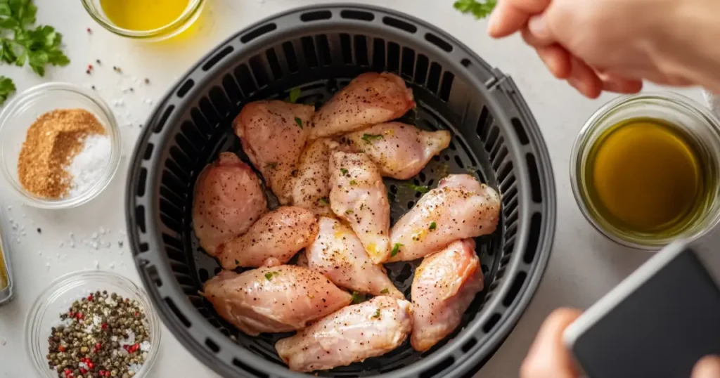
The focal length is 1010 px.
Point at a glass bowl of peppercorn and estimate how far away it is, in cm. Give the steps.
Pixel: (93, 327)
Edges: (25, 327), (159, 327)
Apparent size = 159 - 25 = 134 px
Actual size ≈ 7.6 cm
Depth = focal length × actual size / apparent size = 1010 × 7.6 / 134 = 57.3 cm
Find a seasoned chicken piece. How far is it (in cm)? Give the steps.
Pixel: (273, 298)
Edges: (207, 298), (351, 298)
Apparent size = 351 - 207 = 144 px
Actual size ≈ 7.8 cm
Depth = focal length × actual size / apparent size = 1010 × 7.8 / 144 = 54.7 cm
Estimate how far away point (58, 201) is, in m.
0.58
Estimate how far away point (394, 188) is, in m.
0.58
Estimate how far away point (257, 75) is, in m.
0.57
